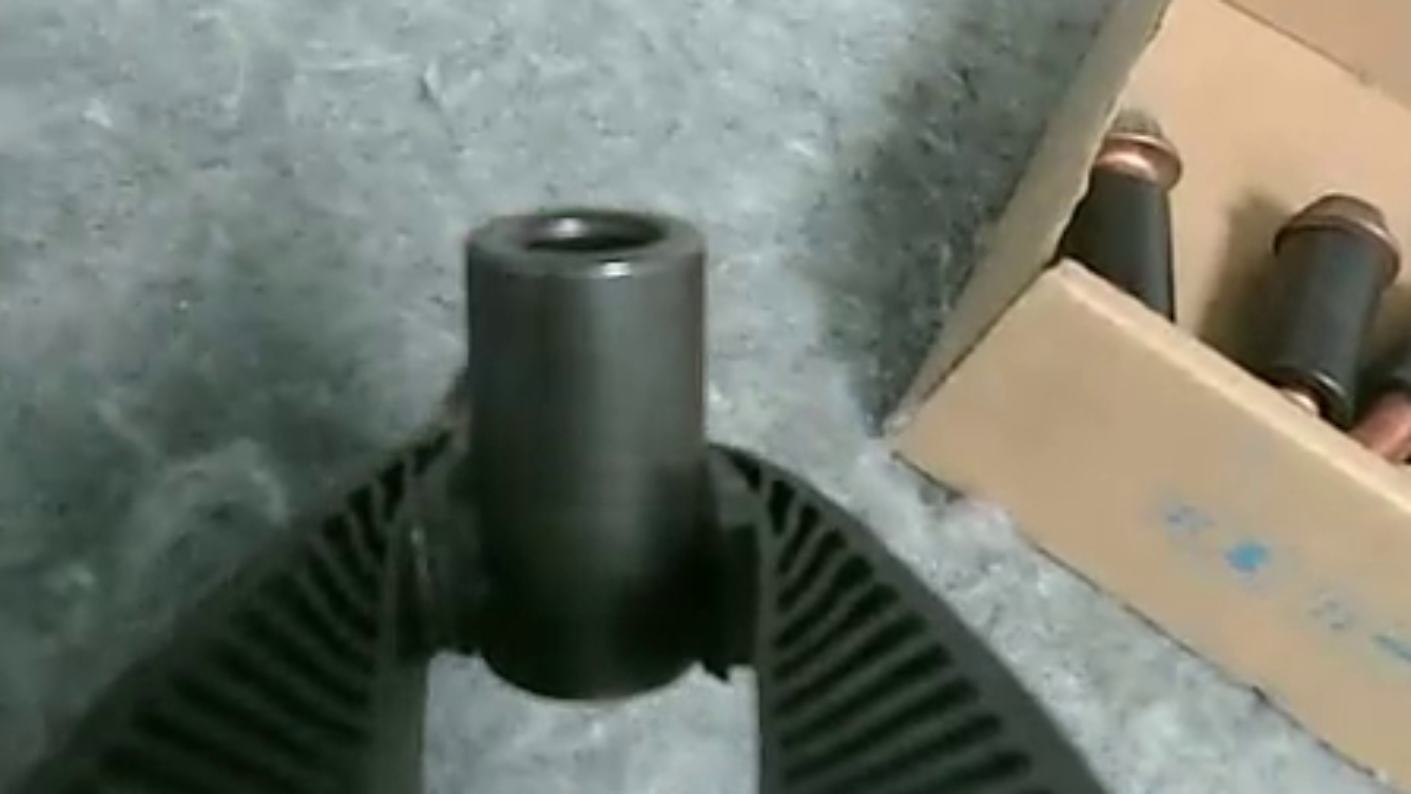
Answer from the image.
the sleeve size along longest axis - 4 centimetres
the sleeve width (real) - 2 centimetres
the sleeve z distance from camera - 11 centimetres
